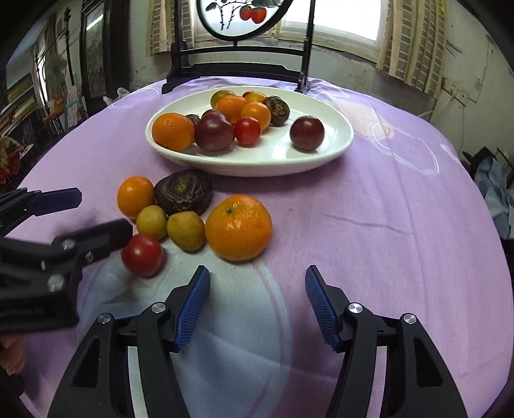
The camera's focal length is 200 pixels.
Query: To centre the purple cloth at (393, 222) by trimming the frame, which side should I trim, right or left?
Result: left
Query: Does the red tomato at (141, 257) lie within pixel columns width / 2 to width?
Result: no
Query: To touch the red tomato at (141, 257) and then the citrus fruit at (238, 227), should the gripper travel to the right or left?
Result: right
